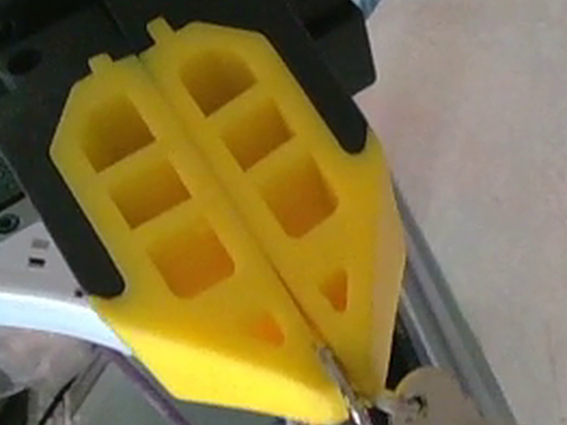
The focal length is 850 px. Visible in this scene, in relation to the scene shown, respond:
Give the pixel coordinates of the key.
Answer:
[425,406]

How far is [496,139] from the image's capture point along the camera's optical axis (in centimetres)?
49.7

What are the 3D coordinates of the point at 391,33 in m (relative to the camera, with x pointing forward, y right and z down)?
(0.637, 0.083, -0.137)

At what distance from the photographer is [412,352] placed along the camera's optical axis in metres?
0.502

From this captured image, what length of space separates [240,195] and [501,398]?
1.117ft

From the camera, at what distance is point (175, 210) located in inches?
5.09

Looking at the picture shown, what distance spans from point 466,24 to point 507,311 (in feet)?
0.690

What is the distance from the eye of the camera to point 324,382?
0.122 m

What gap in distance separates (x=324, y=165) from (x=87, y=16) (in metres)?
0.052

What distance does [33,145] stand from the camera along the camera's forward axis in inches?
5.30

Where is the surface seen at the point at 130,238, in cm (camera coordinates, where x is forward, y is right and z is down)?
(12.8, -2.2, 0.4)

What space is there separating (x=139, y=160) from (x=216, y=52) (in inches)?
0.86

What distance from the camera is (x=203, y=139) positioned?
13.3 cm

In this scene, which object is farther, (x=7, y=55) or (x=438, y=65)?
(x=438, y=65)

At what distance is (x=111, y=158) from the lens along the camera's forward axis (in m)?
0.139

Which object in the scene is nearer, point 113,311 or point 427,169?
point 113,311

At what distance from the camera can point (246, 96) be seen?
5.30 inches
